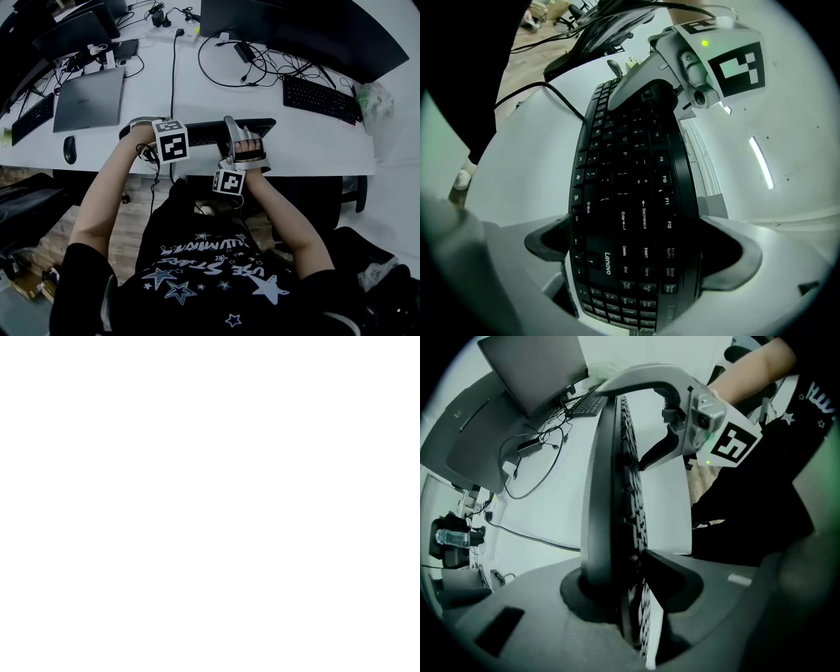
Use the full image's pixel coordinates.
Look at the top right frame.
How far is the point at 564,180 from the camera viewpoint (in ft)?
0.375

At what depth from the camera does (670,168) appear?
0.097m

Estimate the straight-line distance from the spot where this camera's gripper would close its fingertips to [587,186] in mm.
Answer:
54

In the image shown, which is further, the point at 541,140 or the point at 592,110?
the point at 592,110

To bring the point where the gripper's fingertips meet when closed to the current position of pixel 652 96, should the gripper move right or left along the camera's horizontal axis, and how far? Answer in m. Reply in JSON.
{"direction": "right", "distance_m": 0.038}

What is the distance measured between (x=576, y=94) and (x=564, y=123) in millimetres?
79

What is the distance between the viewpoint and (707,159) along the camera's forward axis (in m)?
2.732

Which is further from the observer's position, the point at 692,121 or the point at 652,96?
the point at 692,121

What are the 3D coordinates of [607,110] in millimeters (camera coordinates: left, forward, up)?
(36, 139, 89)

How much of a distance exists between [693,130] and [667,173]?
4.274 metres

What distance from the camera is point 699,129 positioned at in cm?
315.7

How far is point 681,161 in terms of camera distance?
96mm

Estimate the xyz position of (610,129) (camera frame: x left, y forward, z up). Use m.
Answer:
(0.028, 0.125, 0.051)

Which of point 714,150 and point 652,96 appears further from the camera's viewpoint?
point 714,150

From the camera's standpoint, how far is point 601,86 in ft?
0.629

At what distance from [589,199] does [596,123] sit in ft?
0.347

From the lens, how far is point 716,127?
8.770ft

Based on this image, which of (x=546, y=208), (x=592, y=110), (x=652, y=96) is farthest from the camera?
(x=592, y=110)

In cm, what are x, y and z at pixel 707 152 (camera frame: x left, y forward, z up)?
(-248.9, 277.3, 50.6)

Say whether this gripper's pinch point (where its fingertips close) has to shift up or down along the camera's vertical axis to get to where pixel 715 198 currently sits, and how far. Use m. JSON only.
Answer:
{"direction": "down", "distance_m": 0.150}

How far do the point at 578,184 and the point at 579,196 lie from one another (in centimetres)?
1.5

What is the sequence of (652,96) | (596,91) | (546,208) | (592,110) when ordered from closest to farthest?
(546,208)
(652,96)
(592,110)
(596,91)

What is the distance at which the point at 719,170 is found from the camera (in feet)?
7.794

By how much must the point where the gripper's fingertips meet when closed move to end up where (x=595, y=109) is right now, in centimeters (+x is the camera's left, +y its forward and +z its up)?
(5.3, 4.1, 15.1)

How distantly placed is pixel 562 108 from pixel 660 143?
15.6 centimetres

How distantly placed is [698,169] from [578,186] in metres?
3.718

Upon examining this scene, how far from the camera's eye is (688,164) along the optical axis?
0.094 metres
